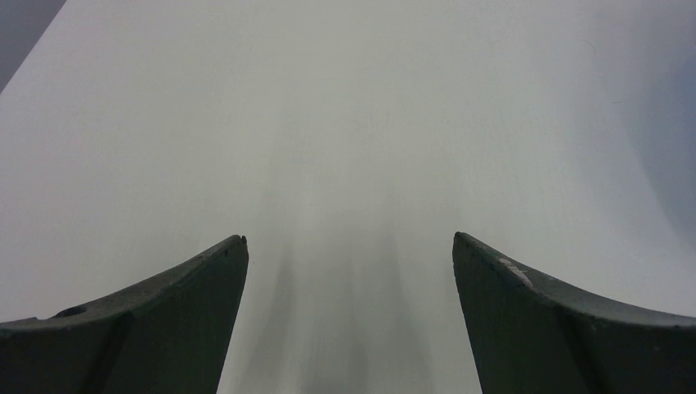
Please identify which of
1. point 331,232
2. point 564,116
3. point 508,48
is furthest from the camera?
point 508,48

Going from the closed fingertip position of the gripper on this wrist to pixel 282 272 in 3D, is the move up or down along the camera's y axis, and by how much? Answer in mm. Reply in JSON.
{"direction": "down", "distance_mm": 25}

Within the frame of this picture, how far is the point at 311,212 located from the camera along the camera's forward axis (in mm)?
223

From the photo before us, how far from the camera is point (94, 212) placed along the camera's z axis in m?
0.219

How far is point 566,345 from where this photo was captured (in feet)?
0.234

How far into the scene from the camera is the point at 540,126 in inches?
10.21

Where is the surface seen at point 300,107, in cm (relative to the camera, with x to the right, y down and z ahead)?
(-3.9, -6.7, 26.4)

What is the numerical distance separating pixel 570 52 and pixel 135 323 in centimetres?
35.4

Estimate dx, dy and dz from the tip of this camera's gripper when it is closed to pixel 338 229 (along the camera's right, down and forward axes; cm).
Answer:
(-0.7, 0.1, 6.9)

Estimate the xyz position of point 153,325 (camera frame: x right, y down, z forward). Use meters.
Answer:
(-0.044, 0.028, 0.077)

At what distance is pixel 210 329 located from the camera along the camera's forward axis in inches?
4.26

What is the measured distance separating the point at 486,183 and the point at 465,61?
11.8 centimetres

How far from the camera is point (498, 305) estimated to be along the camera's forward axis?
0.104 m

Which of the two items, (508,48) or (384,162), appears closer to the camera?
(384,162)

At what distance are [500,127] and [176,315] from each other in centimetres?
24.2

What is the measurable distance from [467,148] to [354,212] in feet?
0.307

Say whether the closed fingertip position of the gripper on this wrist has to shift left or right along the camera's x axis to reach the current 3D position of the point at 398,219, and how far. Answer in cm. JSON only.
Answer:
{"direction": "right", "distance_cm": 3.0}

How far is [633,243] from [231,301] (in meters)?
0.234

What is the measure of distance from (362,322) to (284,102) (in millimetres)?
168

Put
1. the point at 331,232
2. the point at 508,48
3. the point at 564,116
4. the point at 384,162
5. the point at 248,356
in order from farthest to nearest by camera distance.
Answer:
the point at 508,48 → the point at 564,116 → the point at 384,162 → the point at 331,232 → the point at 248,356

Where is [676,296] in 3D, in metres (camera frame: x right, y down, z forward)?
(0.184, 0.056, 0.200)

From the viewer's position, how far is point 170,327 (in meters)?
0.084

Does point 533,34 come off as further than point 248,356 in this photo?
Yes

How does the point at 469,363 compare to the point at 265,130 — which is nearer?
the point at 469,363

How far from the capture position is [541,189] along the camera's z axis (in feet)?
0.768

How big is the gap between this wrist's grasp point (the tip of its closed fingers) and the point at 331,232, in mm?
69

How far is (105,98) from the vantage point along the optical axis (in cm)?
26.5
